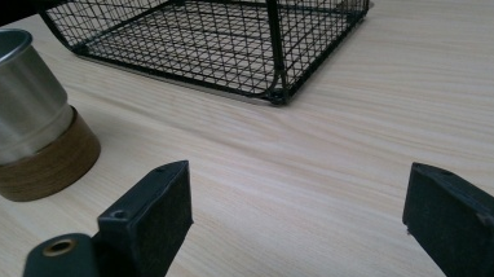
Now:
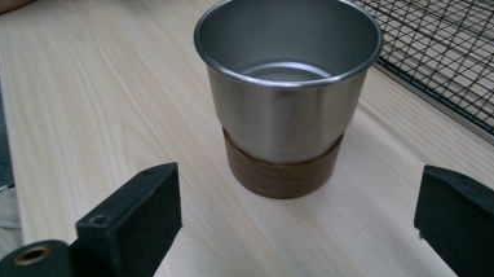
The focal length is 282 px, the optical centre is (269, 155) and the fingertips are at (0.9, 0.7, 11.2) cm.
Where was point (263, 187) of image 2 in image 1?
[18, 191]
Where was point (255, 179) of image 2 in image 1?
[5, 187]
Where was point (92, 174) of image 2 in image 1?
out of view
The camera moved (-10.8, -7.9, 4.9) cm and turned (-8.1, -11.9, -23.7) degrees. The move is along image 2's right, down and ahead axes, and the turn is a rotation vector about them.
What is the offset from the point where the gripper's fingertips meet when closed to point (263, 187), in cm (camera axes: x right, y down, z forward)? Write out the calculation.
Same point in image 1: (18, 191)
Lens distortion: small
Without the rotation = (18, 191) rotated by (8.1, 11.9, 23.7) degrees = (117, 70)
Disparity in x = 117 − 263 = -146 px
Pixels from centre = 117 − 269 = -152 px
Depth = (focal length × move right − pixels from centre × move ahead) / disparity = (282 × (-10.8) − (-152) × 4.9) / (-146) = (-3045.6 − (-744.8)) / (-146) = -2300.8 / (-146) = 15.8 cm
Right of the camera = (x − centre x) × depth / focal length = (263 − 269) × 15.8 / 282 = -0.3 cm
Down from the camera = (y − centre y) × depth / focal length = (187 − 155) × 15.8 / 282 = 1.8 cm
From the fingertips = (right, down, depth) − fingertips = (-0.3, 1.8, 15.8) − (0.9, 0.7, 11.2) = (-1.2, 1.1, 4.6) cm
Between the fingers? no
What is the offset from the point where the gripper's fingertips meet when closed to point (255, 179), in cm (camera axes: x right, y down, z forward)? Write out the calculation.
Same point in image 1: (5, 187)
Lens distortion: small
Without the rotation = (5, 187) rotated by (8.1, 11.9, 23.7) degrees = (109, 63)
Disparity in x = 109 − 255 = -146 px
Pixels from centre = 109 − 269 = -160 px
Depth = (focal length × move right − pixels from centre × move ahead) / disparity = (282 × (-10.8) − (-160) × 4.9) / (-146) = (-3045.6 − (-784)) / (-146) = -2261.6 / (-146) = 15.5 cm
Right of the camera = (x − centre x) × depth / focal length = (255 − 269) × 15.5 / 282 = -0.8 cm
Down from the camera = (y − centre y) × depth / focal length = (179 − 155) × 15.5 / 282 = 1.3 cm
From the fingertips = (right, down, depth) − fingertips = (-0.8, 1.3, 15.5) − (0.9, 0.7, 11.2) = (-1.7, 0.6, 4.3) cm
Between the fingers? no
